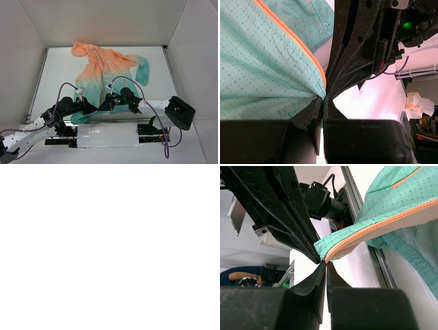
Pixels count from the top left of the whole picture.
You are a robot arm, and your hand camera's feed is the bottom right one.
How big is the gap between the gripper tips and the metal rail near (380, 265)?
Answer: about 161mm
